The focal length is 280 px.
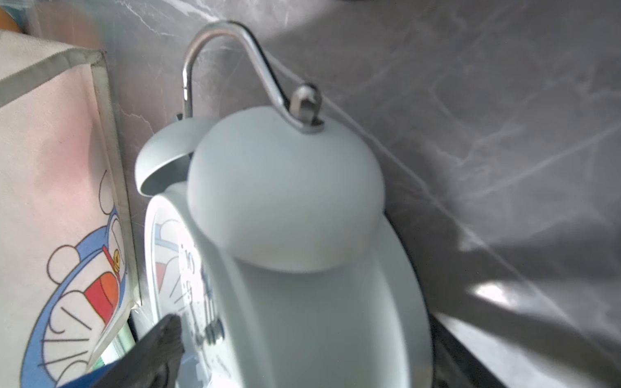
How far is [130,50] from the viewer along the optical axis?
0.185 meters

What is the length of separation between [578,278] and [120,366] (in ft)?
0.396

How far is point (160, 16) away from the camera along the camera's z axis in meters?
0.151

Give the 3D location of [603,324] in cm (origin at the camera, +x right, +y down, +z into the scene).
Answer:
(7.8, 3.2, 8.2)

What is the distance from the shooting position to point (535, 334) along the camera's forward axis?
0.092 m

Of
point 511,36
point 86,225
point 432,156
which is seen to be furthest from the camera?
point 86,225

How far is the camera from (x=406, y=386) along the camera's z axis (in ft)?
0.253

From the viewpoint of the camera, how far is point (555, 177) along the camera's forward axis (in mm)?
76

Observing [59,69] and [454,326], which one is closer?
[454,326]

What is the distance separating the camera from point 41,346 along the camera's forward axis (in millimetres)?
164

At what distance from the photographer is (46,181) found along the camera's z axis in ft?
0.565

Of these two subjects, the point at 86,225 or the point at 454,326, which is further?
the point at 86,225

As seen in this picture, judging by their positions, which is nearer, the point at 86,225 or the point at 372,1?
the point at 372,1

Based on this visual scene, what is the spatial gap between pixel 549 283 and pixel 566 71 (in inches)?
2.14

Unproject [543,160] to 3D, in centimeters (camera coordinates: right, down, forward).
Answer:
(6.0, -0.8, 7.6)

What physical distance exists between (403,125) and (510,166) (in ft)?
0.102

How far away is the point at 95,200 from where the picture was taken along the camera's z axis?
20.7 centimetres

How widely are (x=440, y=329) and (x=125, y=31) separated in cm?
24.5

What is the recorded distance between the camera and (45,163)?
0.172 metres

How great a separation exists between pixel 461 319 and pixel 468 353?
0.025 m

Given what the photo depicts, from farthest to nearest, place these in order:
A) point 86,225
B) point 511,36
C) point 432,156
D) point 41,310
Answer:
1. point 86,225
2. point 41,310
3. point 432,156
4. point 511,36

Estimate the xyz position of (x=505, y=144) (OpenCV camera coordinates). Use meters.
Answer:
(0.053, -0.013, 0.079)
